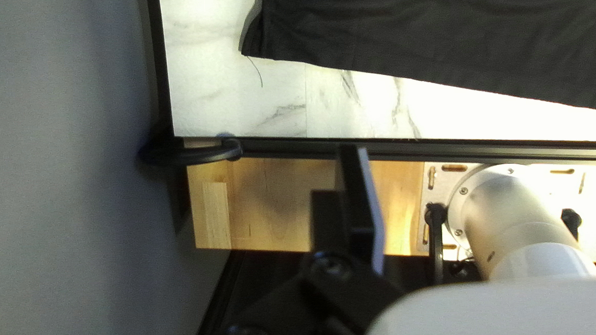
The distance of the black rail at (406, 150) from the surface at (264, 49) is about 19.3 cm.
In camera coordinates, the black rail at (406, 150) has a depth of 60.5 cm.
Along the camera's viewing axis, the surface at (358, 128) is 60.9 cm out.
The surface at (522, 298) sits 8.0 cm from the camera.
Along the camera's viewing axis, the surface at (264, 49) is 57.8 cm out.
